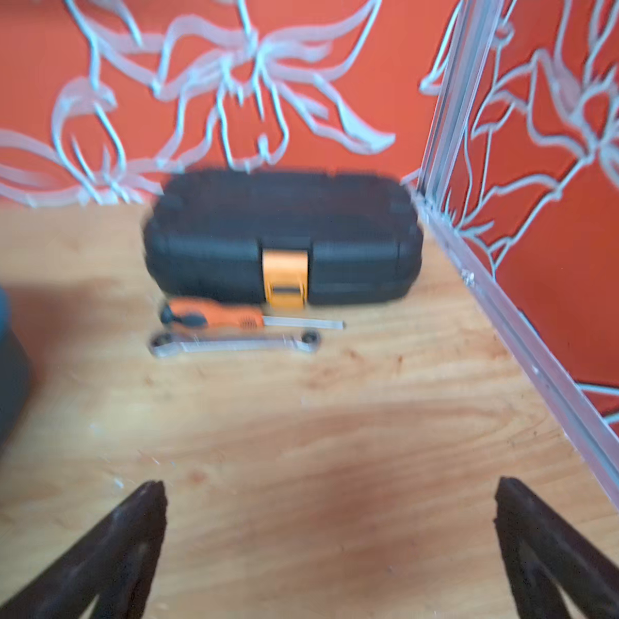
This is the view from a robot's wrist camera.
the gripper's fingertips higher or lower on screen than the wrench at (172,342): Lower.
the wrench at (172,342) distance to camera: 28cm.
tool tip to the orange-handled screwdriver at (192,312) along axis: 19cm.
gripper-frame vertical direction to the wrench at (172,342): Down.
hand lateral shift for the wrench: Left 13cm.
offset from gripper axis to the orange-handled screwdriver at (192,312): Left 12cm, down 5cm.
